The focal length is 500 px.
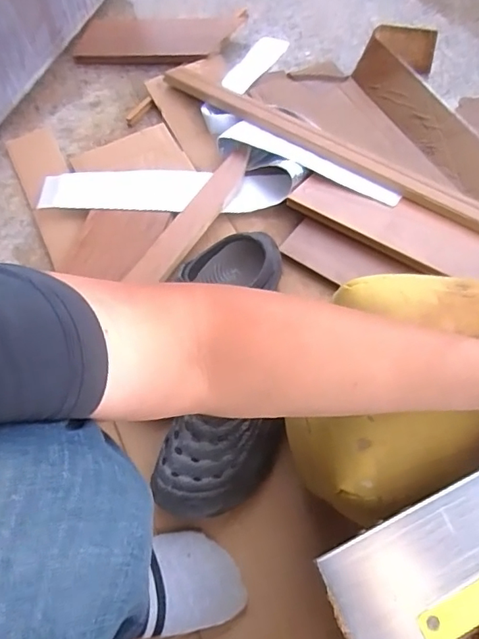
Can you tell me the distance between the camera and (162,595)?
22.86 inches

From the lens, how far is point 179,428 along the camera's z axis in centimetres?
62.7

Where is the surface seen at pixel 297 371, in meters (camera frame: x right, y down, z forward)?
(0.041, 0.034, 0.333)

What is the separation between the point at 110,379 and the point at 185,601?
0.41 meters

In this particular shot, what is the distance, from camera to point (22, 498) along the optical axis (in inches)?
8.19

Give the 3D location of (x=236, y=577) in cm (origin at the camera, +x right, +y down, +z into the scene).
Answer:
(0.2, 28.7, 58.8)

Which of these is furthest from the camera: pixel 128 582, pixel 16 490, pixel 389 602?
pixel 389 602

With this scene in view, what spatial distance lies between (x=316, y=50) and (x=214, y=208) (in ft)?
1.71

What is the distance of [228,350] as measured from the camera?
32.7 cm

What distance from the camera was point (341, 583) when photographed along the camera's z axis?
1.106 feet

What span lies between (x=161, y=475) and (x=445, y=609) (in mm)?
362

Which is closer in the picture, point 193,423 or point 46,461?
point 46,461

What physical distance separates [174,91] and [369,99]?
39.6 centimetres

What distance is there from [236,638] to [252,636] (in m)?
0.02

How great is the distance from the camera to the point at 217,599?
58.1 centimetres

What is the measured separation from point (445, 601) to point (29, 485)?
26.9 centimetres

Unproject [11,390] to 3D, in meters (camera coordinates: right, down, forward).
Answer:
(-0.096, 0.029, 0.233)

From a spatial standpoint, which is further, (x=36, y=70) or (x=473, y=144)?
(x=36, y=70)

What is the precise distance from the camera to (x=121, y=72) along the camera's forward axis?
1.10 meters

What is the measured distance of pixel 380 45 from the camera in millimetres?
949

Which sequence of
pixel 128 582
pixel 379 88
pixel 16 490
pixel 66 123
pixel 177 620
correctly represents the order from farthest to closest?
1. pixel 66 123
2. pixel 379 88
3. pixel 177 620
4. pixel 128 582
5. pixel 16 490

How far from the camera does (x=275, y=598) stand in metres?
0.59
